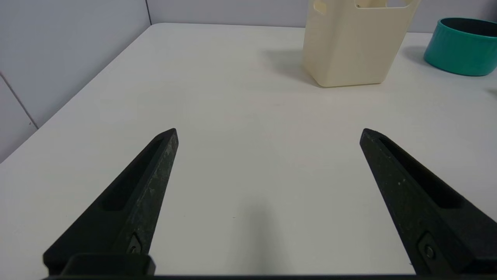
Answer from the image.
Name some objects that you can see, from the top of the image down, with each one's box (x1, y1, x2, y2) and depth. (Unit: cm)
1. beige plastic bin: [303, 0, 421, 87]; 33.0 cm
2. green round bowl: [424, 18, 497, 76]; 39.5 cm

